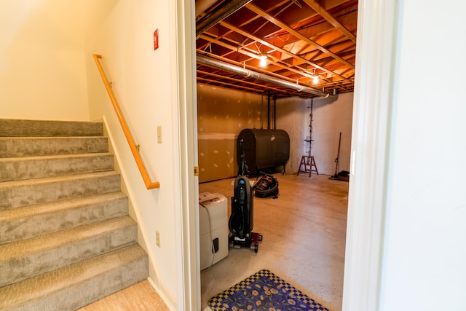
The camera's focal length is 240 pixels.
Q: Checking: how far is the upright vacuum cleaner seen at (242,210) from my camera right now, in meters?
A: It's about 2.785 m away.
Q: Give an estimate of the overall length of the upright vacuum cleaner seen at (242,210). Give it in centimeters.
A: Probably 120.9 cm.
